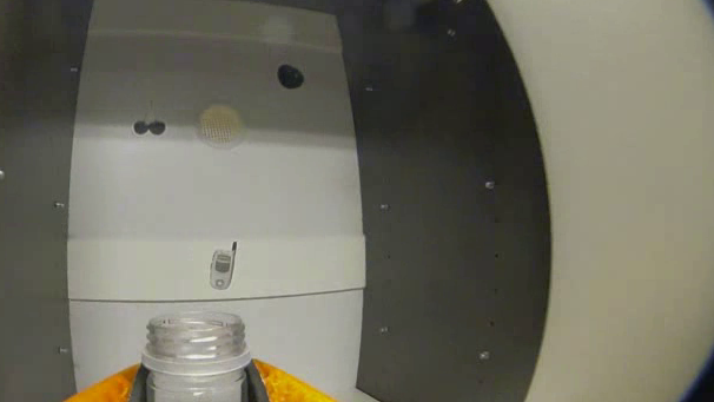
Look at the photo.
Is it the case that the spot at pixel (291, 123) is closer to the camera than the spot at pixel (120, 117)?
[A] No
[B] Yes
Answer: A
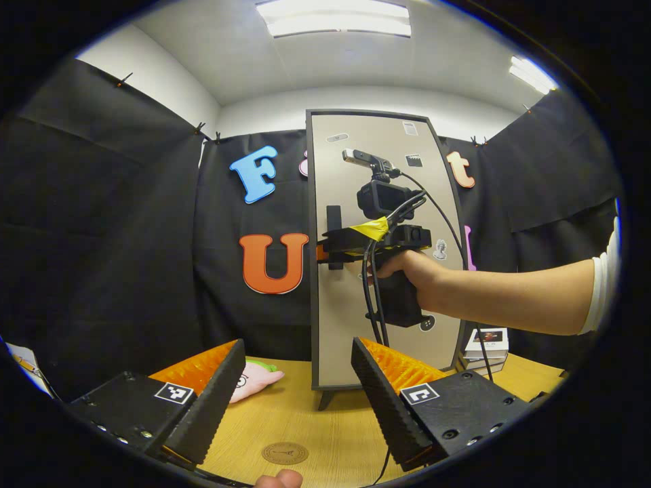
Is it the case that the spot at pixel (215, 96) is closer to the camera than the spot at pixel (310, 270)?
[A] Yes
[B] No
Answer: B
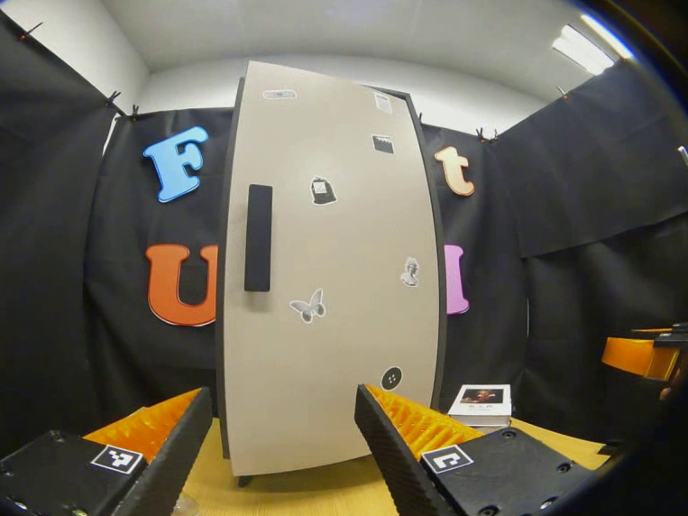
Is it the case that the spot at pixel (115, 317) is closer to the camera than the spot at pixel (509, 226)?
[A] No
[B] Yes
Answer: B
